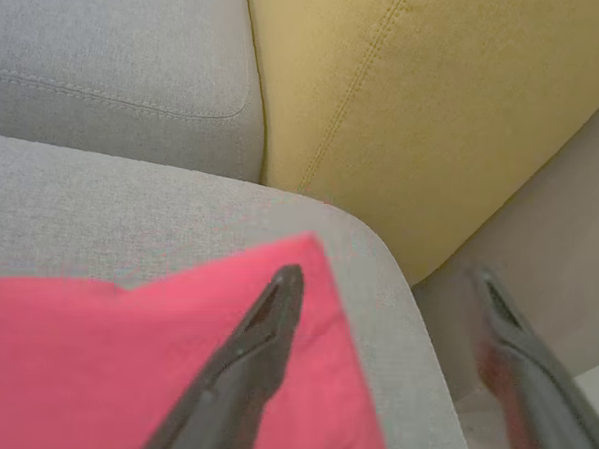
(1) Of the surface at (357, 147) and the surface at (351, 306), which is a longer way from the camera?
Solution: The surface at (357, 147)
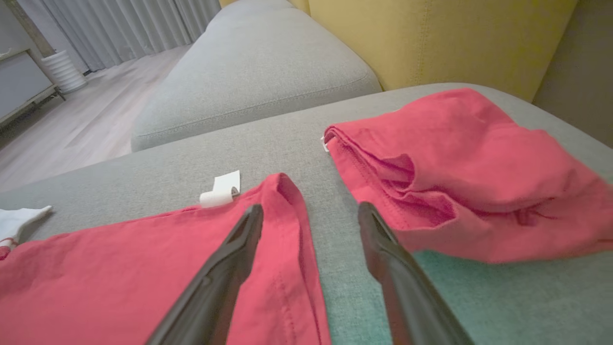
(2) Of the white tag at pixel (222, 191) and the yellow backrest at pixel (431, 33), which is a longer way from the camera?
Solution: The yellow backrest
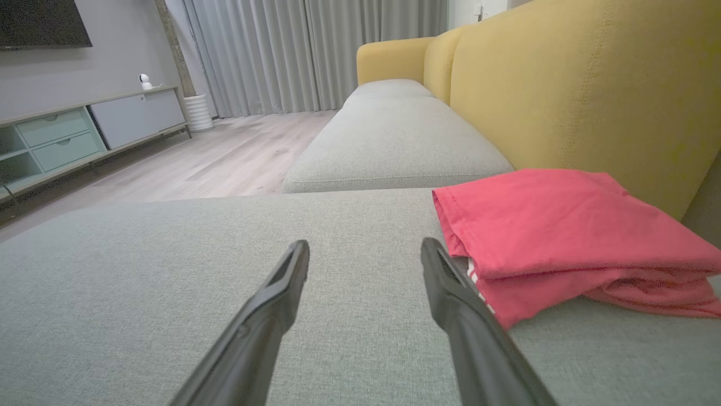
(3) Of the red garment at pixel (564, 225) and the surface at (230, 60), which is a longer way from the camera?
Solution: The surface at (230, 60)
